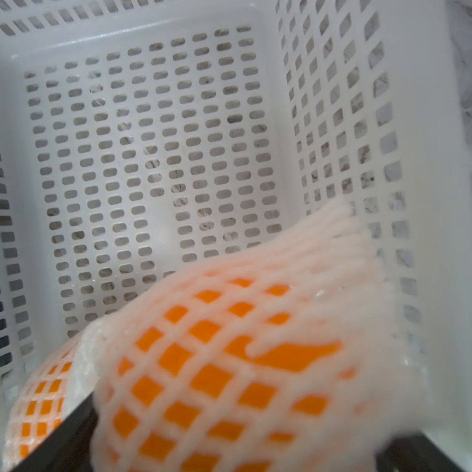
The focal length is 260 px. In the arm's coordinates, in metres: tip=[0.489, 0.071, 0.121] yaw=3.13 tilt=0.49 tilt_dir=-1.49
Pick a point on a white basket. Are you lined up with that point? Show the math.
White basket: pixel (96, 143)
Going straight down, the gripper lands at: (244, 312)
Error right in the image: about -0.108 m
Error up in the image: about 0.114 m
Image right, in the arm's axes = (cos(yaw), sin(yaw)) = (cos(3.13), sin(3.13)) = (-1.000, 0.012)
Image up, in the arm's axes = (-sin(yaw), cos(yaw)) = (-0.012, -1.000)
Move = error right * image right + error up * image up = -0.108 * (-1.000, 0.012) + 0.114 * (-0.012, -1.000) = (0.107, -0.115) m
New position = tip + move = (0.489, 0.071) + (0.107, -0.115) = (0.596, -0.044) m
Distance to move = sqrt(0.107^2 + (-0.115)^2) = 0.157 m
Lined up (within 0.02 m)? 0.157 >= 0.02, so no
